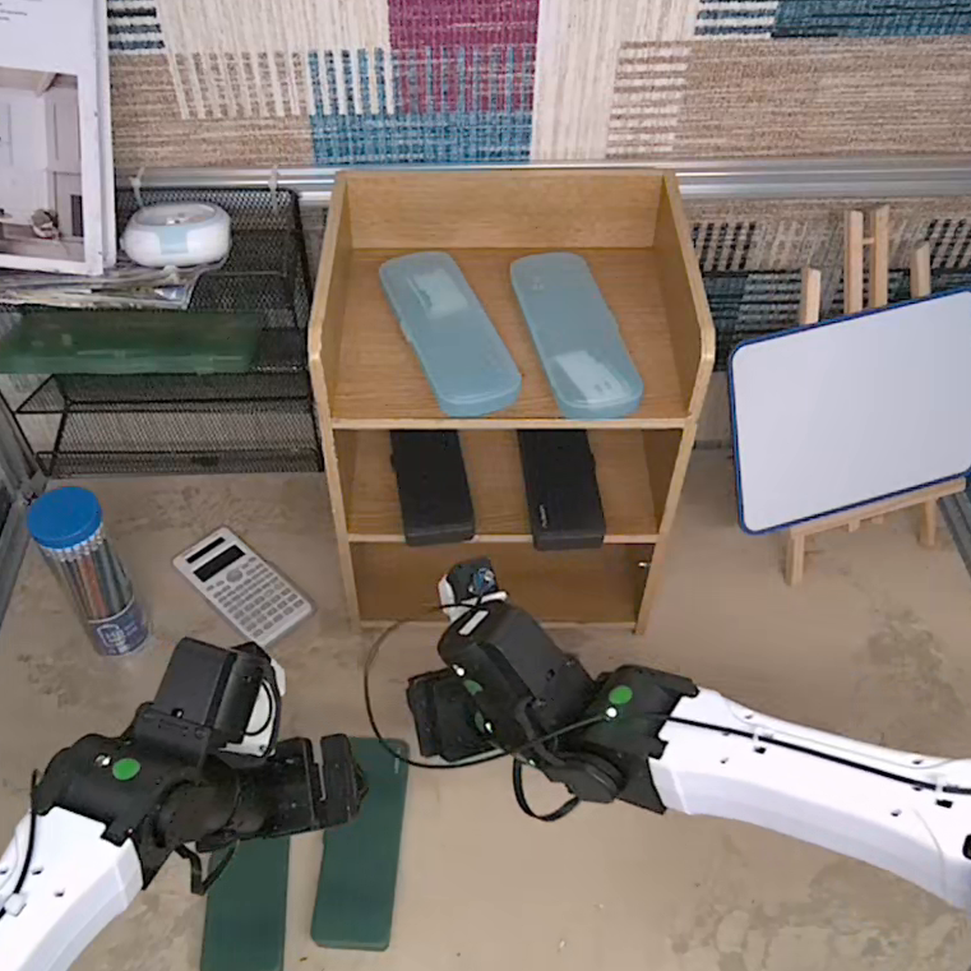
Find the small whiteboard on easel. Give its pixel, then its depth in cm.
(832, 417), 100.5 cm
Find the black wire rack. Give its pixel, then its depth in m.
(69, 421), 1.183 m
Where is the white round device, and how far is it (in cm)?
(166, 232), 88.5 cm
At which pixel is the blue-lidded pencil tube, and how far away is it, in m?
(68, 521), 0.908 m
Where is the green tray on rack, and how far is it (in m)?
(40, 340), 1.009 m
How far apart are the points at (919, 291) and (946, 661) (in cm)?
39.4
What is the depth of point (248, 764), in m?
0.678
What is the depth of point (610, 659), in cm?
104.4
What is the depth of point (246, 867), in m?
0.908
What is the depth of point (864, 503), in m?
1.070
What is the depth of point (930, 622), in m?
1.081
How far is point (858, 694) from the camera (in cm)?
101.0
